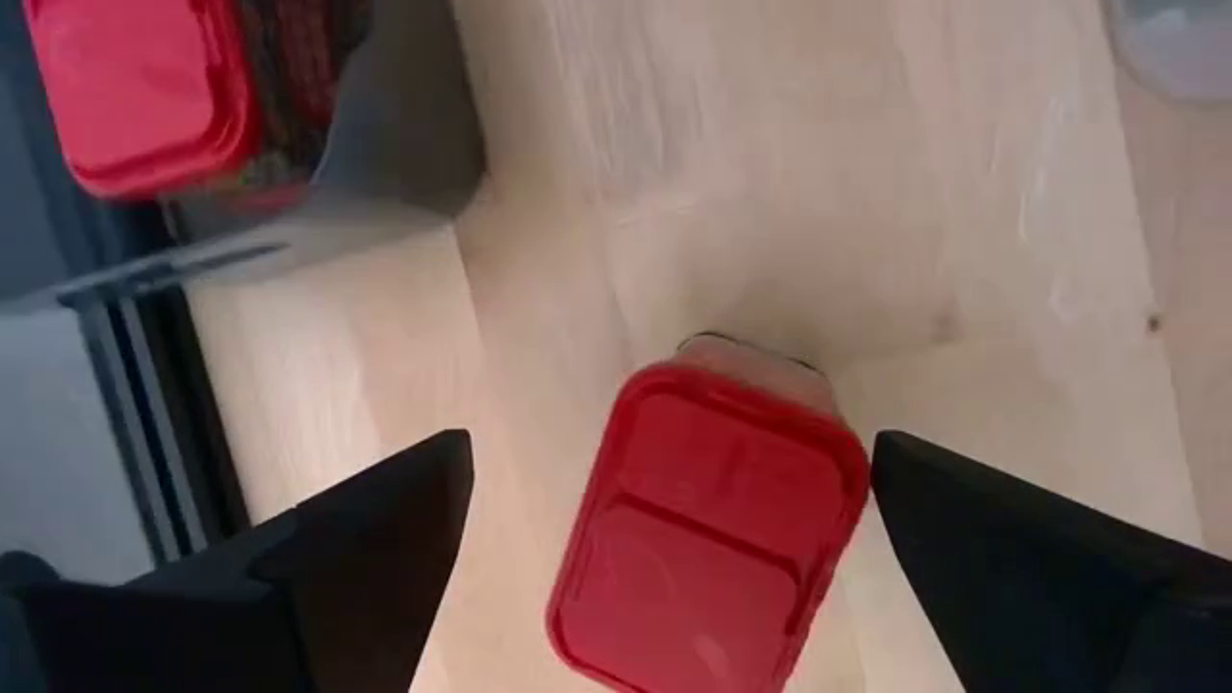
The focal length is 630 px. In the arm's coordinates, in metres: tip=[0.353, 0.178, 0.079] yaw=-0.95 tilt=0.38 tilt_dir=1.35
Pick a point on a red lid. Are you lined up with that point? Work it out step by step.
Red lid: pixel (724, 499)
Where the gripper would land: (679, 460)
Gap right in the image ≈ 0.008 m
Gap up in the image ≈ -0.007 m
Image right, in the arm's axes = (cos(yaw), sin(yaw)) = (cos(-0.95), sin(-0.95)) = (0.582, -0.813)
Image up, in the arm's axes = (-sin(yaw), cos(yaw)) = (0.813, 0.582)
Move = gap right × image right + gap up × image up = 0.008 × (0.582, -0.813) + (-0.007) × (0.813, 0.582) = (-0.001, -0.011) m
Goal = tip + move = (0.353, 0.178) + (-0.001, -0.011) = (0.352, 0.167) m
Distance to move = √((-0.001)² + (-0.011)²) = 0.011 m
Lined up (within 0.02 m)? 0.011 < 0.02, so yes
